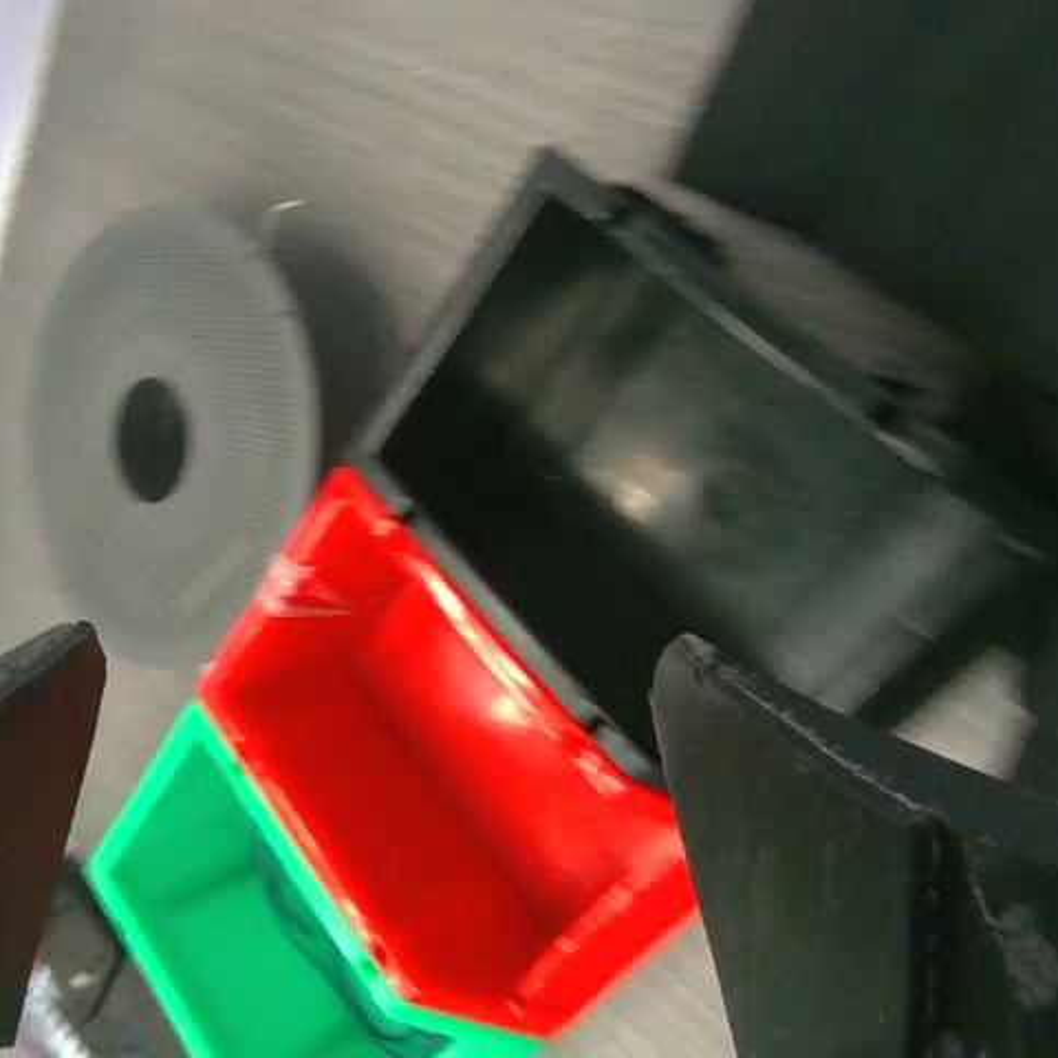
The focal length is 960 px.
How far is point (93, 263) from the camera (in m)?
0.429
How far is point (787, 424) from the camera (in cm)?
30.7
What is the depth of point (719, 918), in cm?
12.2
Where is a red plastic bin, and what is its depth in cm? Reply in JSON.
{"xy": [490, 849], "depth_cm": 38.8}
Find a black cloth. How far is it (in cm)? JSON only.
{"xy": [1054, 159], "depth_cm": 24.3}
